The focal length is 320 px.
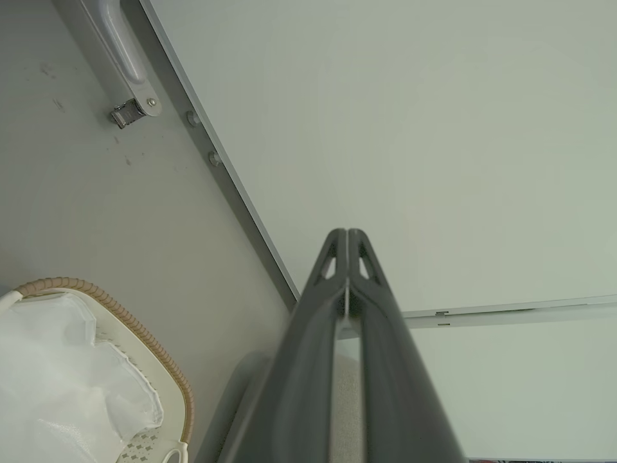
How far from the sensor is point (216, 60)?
602 millimetres

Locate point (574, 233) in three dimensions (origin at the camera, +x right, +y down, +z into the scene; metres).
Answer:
(0.566, 0.006, 0.601)

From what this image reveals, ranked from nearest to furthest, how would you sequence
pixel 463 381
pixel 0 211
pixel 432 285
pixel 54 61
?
1. pixel 0 211
2. pixel 54 61
3. pixel 432 285
4. pixel 463 381

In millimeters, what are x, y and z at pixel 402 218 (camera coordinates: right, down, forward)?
(220, -32, 703)

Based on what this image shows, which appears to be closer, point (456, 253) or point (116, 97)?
point (116, 97)

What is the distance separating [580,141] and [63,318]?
0.811 metres

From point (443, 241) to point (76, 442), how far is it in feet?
2.378

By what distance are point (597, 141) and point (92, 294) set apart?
78.9 cm

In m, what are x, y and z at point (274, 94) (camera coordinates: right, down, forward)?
(-0.064, -0.270, 0.611)

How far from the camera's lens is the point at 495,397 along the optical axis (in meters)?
0.994

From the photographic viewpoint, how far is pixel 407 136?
0.589 meters

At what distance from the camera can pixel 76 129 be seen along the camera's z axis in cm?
51.1

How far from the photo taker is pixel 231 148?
2.324 ft

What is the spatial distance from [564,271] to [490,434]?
83.7 centimetres

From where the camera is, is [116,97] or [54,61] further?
[116,97]

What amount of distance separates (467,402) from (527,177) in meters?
0.867

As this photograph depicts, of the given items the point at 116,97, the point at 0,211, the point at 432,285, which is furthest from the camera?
the point at 432,285

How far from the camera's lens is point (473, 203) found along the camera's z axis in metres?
0.633

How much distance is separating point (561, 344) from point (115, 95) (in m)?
1.195

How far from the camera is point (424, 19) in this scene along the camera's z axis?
468 mm

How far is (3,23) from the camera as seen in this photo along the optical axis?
428mm

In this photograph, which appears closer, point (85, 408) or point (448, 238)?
point (85, 408)

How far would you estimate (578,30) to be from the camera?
40.7 centimetres
